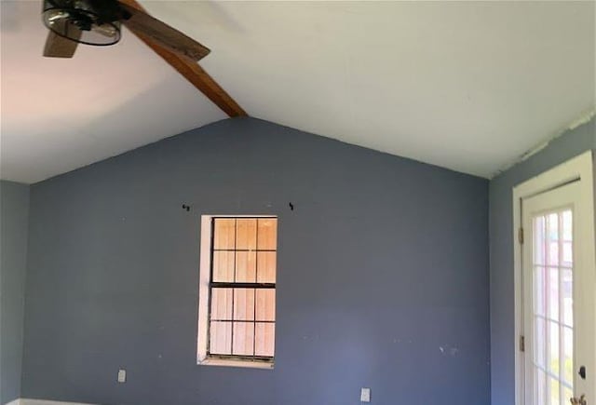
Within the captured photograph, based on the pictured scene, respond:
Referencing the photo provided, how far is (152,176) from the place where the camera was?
15.6ft

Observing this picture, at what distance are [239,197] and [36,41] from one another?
2262mm

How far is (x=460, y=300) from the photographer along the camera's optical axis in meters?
4.18

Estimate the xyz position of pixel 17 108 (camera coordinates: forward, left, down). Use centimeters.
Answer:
(334, 187, -63)

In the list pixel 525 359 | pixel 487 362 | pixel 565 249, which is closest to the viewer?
pixel 565 249

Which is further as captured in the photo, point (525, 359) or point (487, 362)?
point (487, 362)

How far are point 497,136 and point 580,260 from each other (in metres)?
0.90

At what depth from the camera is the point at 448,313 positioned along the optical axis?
4.19 meters

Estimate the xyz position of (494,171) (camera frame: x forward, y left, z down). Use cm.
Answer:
(377, -148, -23)

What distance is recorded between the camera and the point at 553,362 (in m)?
2.60

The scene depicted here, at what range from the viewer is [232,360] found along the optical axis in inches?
182

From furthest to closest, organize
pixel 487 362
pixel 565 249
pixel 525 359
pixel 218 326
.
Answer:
1. pixel 218 326
2. pixel 487 362
3. pixel 525 359
4. pixel 565 249

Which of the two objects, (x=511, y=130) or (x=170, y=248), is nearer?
(x=511, y=130)

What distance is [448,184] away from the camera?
4.25 m

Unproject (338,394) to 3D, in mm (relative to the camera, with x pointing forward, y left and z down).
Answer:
(4273, -345, 1636)

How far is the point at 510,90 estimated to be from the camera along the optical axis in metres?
2.08

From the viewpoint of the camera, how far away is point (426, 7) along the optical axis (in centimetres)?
166

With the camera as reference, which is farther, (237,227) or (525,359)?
(237,227)

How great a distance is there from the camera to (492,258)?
159 inches

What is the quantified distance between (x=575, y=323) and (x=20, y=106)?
137 inches

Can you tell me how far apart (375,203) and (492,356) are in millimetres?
1548

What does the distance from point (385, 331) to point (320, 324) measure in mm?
552

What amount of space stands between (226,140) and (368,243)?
1.61 m
